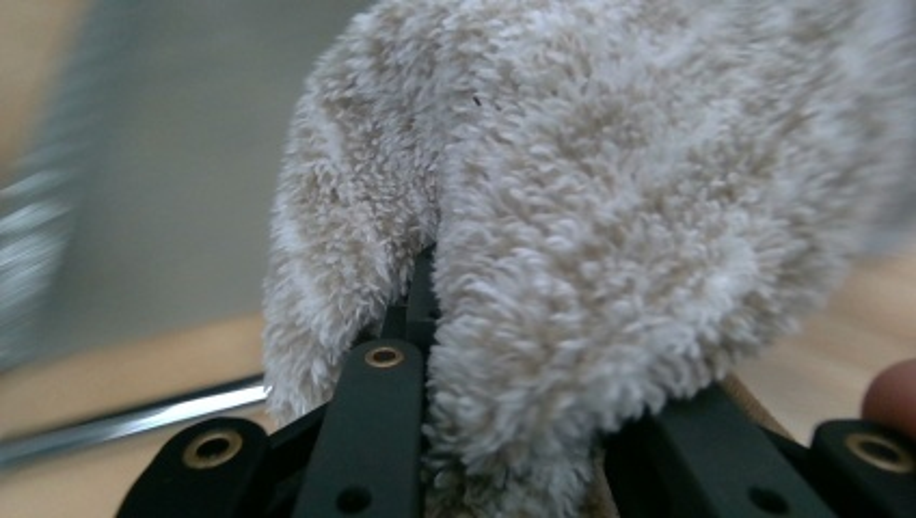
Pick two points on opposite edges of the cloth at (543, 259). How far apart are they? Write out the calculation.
Physical span ≈ 10.2 cm
Endpoints: (271, 259), (850, 259)
Span in the image = 850 - 271 = 579 px
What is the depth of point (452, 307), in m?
0.08
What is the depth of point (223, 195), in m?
0.17
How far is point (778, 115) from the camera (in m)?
0.07
